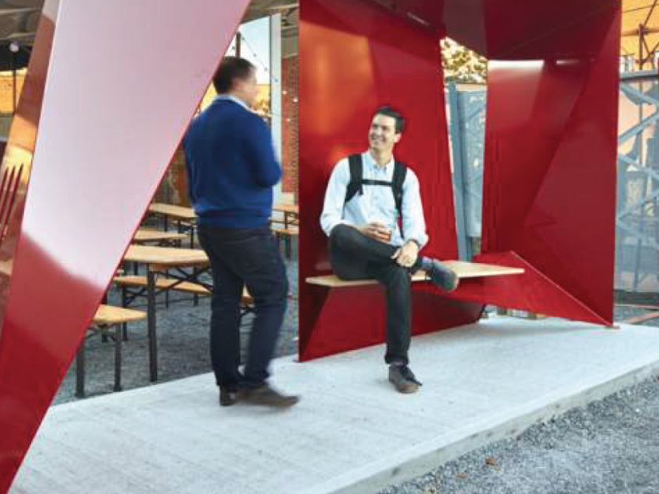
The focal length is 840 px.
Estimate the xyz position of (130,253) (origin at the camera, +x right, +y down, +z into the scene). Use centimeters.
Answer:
(-127, 3, 593)

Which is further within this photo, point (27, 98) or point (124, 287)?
point (124, 287)

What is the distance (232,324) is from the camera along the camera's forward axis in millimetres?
4342

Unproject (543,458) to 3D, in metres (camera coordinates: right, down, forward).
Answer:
(0.97, 0.96, 3.74)

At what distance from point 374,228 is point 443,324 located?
1.55 meters

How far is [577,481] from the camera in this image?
11.4 feet

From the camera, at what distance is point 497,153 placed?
618 centimetres

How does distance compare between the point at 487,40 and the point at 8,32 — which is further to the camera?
the point at 8,32

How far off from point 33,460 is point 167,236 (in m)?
5.26

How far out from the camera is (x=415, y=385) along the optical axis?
177 inches

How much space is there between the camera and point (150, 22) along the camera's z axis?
2.74m

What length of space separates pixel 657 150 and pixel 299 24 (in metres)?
4.49

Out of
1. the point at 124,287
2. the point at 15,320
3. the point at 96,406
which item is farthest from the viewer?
the point at 124,287

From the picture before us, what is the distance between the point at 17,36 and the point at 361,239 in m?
11.6

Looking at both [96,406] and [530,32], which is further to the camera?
[530,32]

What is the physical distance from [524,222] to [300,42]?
7.13ft

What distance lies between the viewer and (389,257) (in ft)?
15.4

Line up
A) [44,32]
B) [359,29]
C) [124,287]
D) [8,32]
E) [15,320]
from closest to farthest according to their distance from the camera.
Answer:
[15,320] < [44,32] < [359,29] < [124,287] < [8,32]

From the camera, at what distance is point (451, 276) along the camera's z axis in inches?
191

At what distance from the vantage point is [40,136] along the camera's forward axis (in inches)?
105

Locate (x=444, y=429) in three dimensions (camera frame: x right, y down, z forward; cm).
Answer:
(53, 83, 384)

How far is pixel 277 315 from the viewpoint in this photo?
4217mm

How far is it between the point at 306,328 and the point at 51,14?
8.76ft
